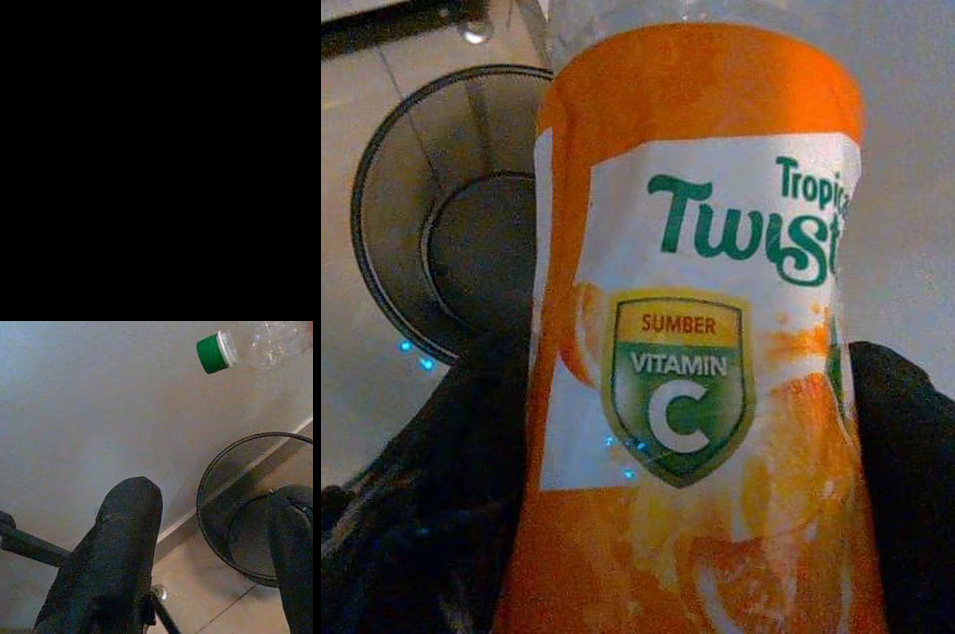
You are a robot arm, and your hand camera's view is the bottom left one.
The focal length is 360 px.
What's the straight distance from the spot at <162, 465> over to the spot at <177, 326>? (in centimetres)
Approx. 24.5 centimetres
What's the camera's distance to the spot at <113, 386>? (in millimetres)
Approx. 438 millimetres
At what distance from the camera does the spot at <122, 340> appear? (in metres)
Approx. 0.400 metres
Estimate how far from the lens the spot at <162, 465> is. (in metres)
Approx. 0.612 metres
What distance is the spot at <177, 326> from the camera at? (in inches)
Approx. 16.8 inches
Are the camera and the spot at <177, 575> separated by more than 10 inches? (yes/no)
Yes
